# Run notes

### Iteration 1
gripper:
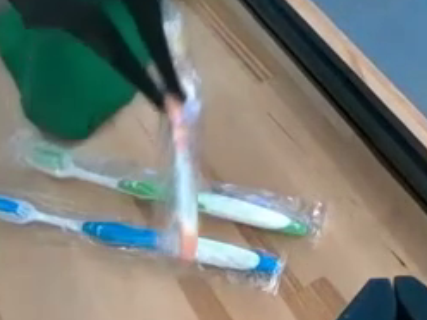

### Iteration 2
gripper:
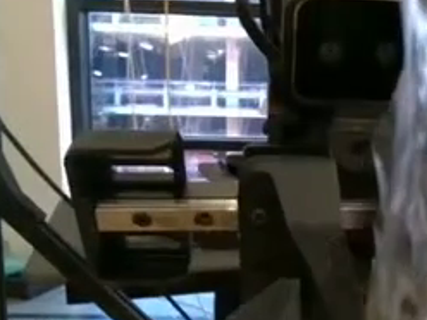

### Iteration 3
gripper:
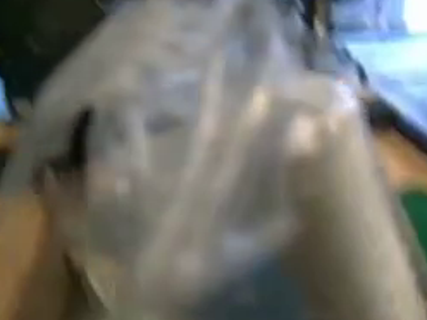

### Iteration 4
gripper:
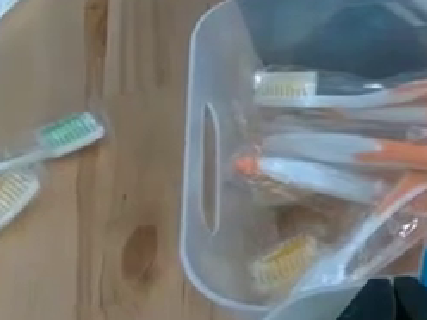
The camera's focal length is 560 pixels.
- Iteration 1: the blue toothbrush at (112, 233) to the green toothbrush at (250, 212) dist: 8cm.
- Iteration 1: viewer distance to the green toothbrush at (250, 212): 33cm.
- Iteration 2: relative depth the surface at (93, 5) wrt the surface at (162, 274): 341cm.
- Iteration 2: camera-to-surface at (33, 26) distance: 340cm.
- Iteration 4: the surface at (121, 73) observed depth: 35cm.
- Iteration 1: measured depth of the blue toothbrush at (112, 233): 34cm.
